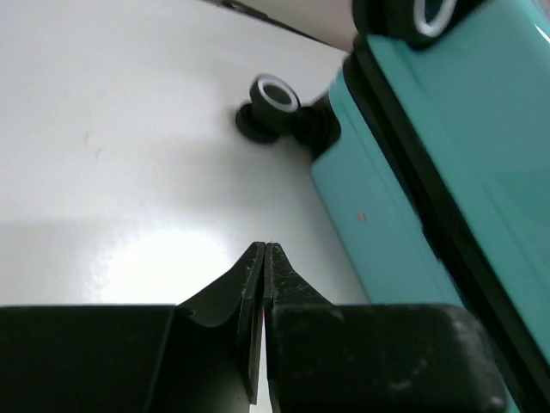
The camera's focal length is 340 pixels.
(1) From the camera, how far is pixel (x=256, y=206)?
[a] 0.31 metres
[b] 0.46 metres
[c] 0.22 metres
Solution: a
(2) How much more remote from the camera is pixel (x=538, y=186) than pixel (x=471, y=348)?
[a] 0.18 metres
[b] 0.13 metres
Solution: a
(3) What's the camera depth reading for pixel (x=234, y=55)?
[a] 0.40 metres
[b] 0.21 metres
[c] 0.11 metres
Solution: a
(4) How far does pixel (x=534, y=110) lie from the point of view of this shot?
[a] 0.21 metres
[b] 0.91 metres
[c] 0.44 metres
Solution: a
